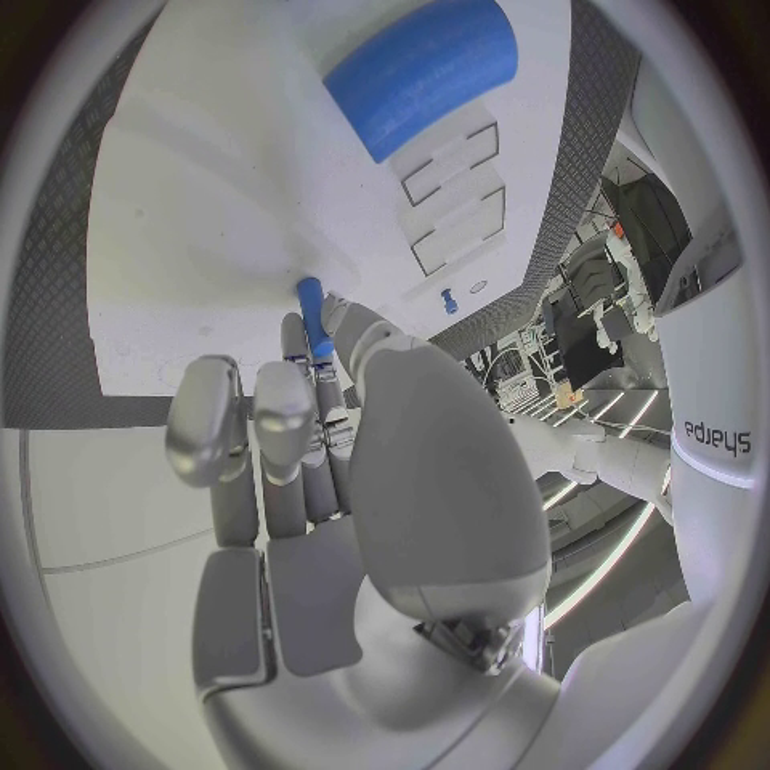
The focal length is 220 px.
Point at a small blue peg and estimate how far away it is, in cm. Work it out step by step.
Position in the image: (313, 315)
Opposite edges: (306, 277), (323, 357)
Size in pixels = √((323 − 306)² + (357 − 277)²) = 82 px
Physical size ≈ 4.8 cm
Distance from the camera = focal length × physical size ÷ size in pixels = 220 × 4.8 ÷ 82 = 12.9 cm
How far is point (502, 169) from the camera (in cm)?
10.3
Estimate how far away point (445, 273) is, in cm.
18.8
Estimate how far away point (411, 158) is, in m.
0.088
